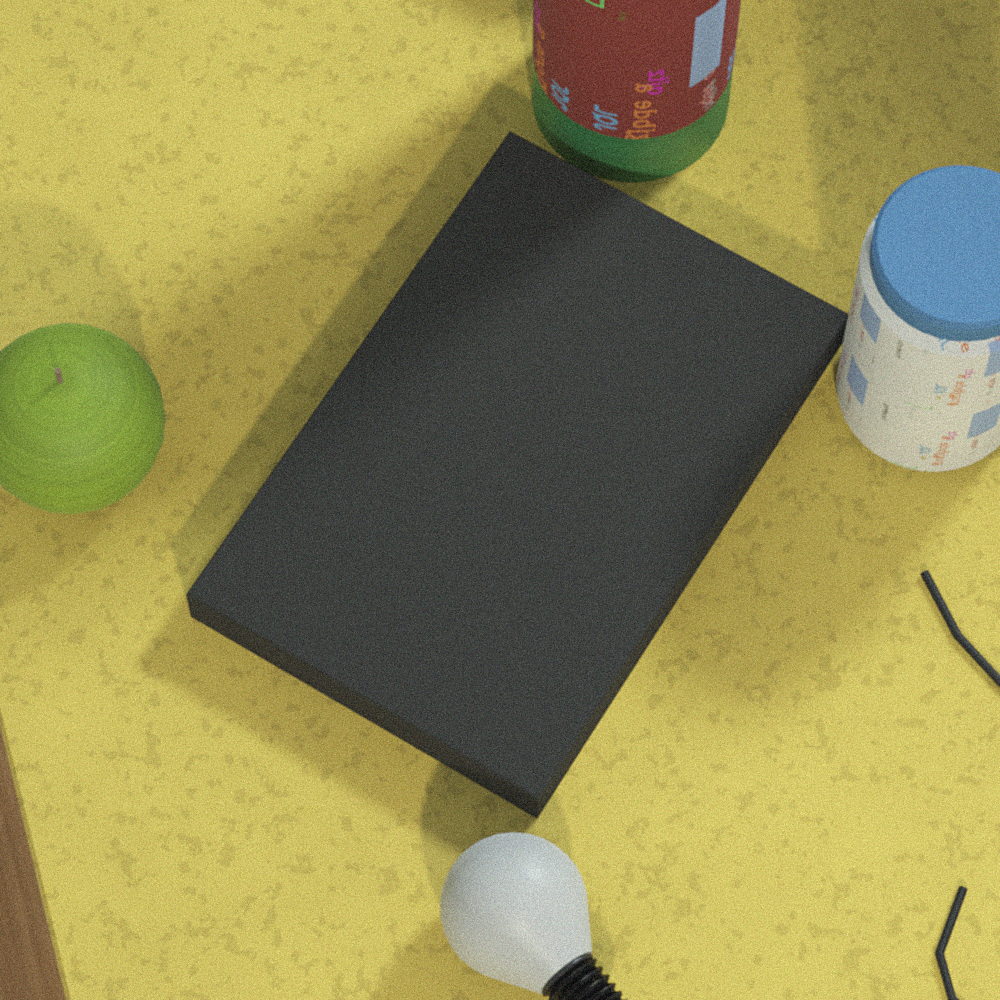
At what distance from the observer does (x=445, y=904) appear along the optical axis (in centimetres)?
148.8

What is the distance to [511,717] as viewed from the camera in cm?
153.4

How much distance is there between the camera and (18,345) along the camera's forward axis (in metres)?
1.56

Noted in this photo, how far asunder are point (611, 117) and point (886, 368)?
6.85 inches

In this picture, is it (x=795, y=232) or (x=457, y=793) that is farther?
(x=795, y=232)

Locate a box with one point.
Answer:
(519, 472)

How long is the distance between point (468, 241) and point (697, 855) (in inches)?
11.20

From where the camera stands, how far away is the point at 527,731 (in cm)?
153.2

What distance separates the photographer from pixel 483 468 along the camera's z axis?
1.58 meters

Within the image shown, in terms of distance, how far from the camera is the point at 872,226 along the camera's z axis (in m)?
1.52

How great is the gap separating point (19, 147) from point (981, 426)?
443mm

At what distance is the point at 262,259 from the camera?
164.7 cm

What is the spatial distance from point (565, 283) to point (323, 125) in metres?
0.14

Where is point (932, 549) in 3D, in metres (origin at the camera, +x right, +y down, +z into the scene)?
(0.183, 0.021, 1.593)

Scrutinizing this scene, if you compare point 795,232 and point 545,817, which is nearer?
point 545,817

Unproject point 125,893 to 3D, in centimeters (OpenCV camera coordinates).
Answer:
(-15.2, 16.0, 153.2)

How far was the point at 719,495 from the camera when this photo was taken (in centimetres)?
157.3
